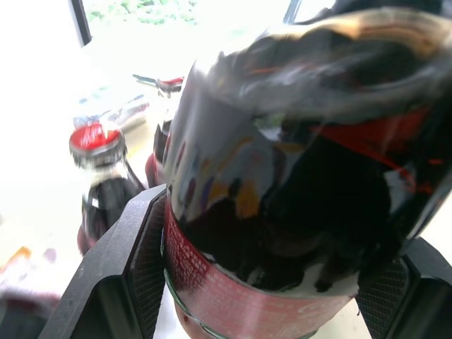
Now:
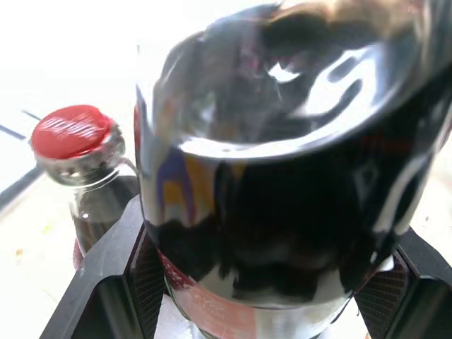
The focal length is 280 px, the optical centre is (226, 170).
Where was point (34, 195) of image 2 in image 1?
out of view
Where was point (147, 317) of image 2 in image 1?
on the gripper
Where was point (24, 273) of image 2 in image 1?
out of view
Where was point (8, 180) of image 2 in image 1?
out of view
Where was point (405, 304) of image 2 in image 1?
on the gripper
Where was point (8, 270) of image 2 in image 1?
out of view
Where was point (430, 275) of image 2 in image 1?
on the gripper
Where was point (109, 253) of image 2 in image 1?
on the gripper
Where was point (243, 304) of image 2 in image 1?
moved
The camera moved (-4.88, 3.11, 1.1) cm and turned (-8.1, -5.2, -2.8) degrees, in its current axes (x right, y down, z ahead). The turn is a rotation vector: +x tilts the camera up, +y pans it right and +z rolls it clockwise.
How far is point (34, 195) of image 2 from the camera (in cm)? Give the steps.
Match in image 1: out of view, so can't triangulate
Depth ≈ 27.1 cm
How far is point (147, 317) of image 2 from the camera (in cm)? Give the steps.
Match in image 1: it moves with the camera, so can't triangulate
Depth ≈ 7.0 cm
